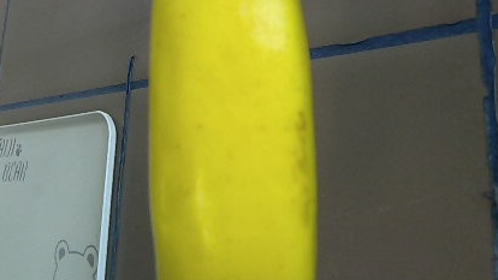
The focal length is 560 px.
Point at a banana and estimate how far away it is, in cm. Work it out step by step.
Pixel: (231, 105)
Edges: (150, 101), (312, 101)
Span in the image = 312 - 150 = 162 px
Physical span ≈ 3.5 cm
Distance from the camera = focal length * physical span / span in the image = 560 * 3.5 / 162 = 12.1 cm
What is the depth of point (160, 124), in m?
0.121
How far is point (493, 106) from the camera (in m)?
0.350
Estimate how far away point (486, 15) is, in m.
0.365
